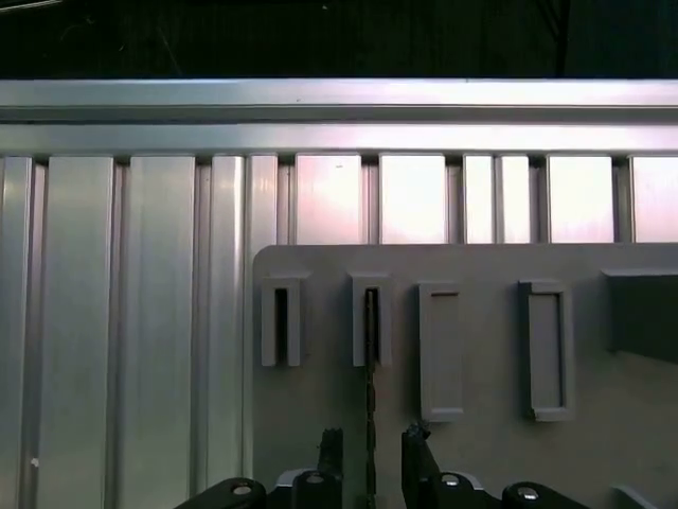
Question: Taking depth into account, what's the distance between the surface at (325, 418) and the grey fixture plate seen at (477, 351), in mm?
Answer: Roughly 74 mm.

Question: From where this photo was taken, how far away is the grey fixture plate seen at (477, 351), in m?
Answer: About 0.187 m from the camera.

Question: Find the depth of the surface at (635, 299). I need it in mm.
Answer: Looks like 172 mm.

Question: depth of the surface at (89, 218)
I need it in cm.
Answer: I'd say 19.5 cm.

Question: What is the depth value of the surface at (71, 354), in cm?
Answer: It's roughly 19.2 cm from the lens.

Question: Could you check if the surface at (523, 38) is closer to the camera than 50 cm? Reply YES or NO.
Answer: NO

